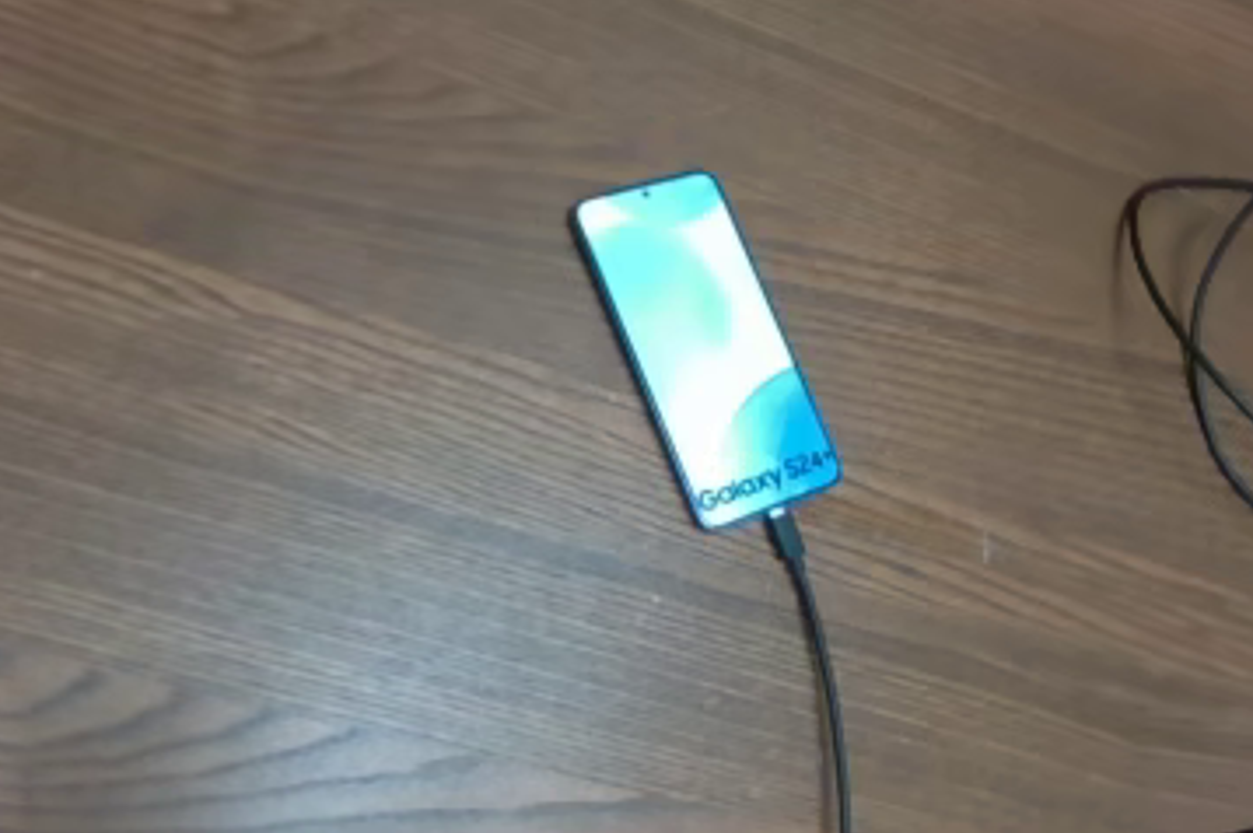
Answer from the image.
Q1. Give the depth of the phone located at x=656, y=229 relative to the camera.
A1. Estimated at 50.6 cm.

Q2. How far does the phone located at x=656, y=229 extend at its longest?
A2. Best guess, 15.5 cm.

